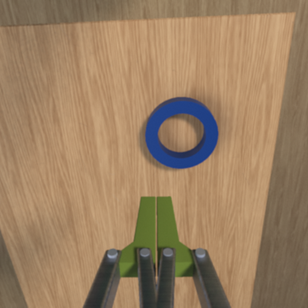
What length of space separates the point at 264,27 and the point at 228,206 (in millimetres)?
307

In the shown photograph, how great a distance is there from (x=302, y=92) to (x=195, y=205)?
0.983m

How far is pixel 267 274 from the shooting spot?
5.648 ft

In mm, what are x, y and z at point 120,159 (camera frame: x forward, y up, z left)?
(494, -9, 58)

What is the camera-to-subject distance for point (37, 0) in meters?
1.105

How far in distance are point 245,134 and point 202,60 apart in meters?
0.142

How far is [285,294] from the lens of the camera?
1795mm

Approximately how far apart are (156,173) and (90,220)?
166mm

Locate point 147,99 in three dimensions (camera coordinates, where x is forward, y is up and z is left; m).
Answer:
(0.447, 0.086, 0.010)

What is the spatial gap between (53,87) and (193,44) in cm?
22.2

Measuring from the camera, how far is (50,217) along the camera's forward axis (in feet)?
1.805

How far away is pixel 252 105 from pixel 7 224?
50.5cm

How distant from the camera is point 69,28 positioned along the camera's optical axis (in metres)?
0.404

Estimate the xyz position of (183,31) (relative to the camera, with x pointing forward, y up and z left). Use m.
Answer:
(0.404, 0.174, -0.043)

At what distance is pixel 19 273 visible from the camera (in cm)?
61.7

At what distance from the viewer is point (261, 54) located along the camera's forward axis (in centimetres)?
41.5

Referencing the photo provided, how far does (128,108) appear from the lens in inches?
17.86

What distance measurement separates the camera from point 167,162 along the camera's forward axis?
0.467 meters
